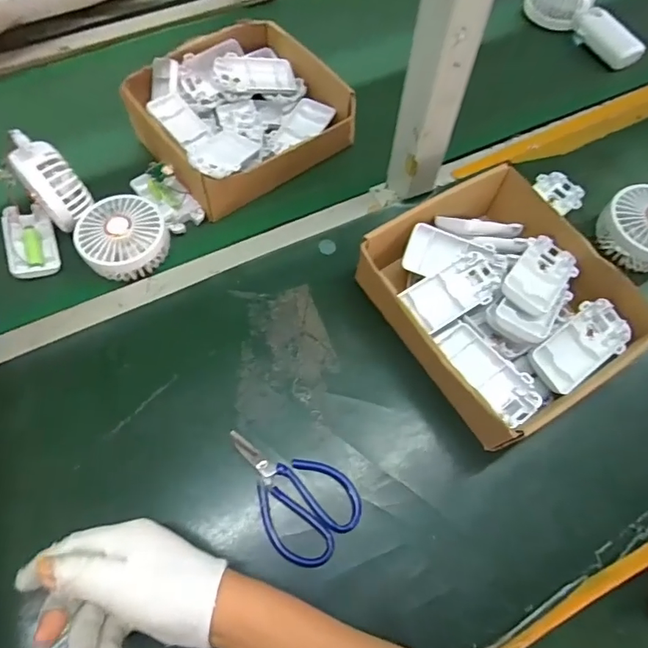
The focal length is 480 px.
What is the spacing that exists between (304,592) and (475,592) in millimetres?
137

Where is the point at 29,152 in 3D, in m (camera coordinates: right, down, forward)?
(-0.283, -0.164, 0.457)

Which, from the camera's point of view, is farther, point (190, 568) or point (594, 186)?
point (594, 186)

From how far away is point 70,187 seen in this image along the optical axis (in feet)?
1.577

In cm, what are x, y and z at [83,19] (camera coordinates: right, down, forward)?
(-33.9, -42.6, 68.0)

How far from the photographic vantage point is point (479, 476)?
0.412 m

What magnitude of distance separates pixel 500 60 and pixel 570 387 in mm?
486

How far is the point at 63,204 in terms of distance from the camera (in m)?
0.470

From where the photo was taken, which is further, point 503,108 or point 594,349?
point 503,108

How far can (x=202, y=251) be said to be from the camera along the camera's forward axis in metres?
0.518

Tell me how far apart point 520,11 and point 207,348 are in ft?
2.212

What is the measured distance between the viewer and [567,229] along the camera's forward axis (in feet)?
1.525

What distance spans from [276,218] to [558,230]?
0.288 metres

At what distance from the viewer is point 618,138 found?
58.3 cm

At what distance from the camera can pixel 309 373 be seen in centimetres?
44.5

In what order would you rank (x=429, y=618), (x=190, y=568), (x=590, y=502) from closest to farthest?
(x=190, y=568) → (x=429, y=618) → (x=590, y=502)

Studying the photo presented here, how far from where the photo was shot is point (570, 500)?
0.411m

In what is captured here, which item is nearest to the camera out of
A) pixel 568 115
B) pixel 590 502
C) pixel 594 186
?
pixel 590 502

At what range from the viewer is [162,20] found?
70.0cm

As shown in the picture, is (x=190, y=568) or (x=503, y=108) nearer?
(x=190, y=568)

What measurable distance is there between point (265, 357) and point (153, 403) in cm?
11.1

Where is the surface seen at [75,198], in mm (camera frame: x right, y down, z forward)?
(-254, -128, 486)

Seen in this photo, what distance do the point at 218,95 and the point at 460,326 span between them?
395 mm
